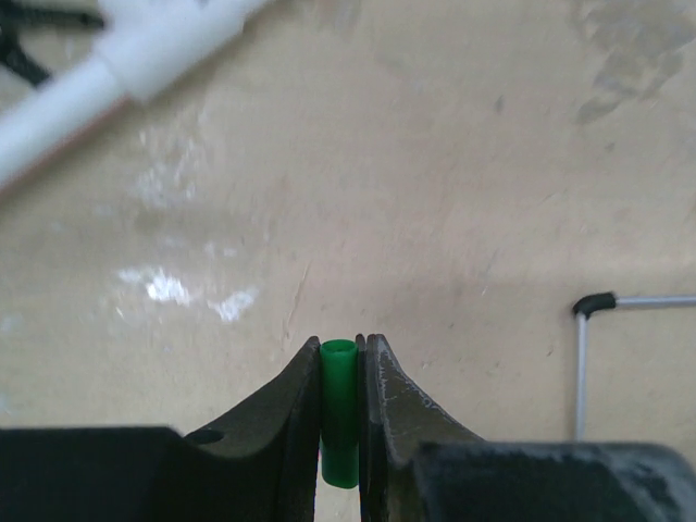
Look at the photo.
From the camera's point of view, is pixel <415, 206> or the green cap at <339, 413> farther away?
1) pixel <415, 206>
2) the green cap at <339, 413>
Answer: 1) pixel <415, 206>
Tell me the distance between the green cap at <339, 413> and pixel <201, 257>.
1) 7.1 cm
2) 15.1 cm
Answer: 2) 15.1 cm
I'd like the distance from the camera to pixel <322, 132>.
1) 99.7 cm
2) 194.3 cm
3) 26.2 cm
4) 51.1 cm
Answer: 3) 26.2 cm
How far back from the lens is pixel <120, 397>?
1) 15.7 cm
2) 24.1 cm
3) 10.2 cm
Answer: 2) 24.1 cm
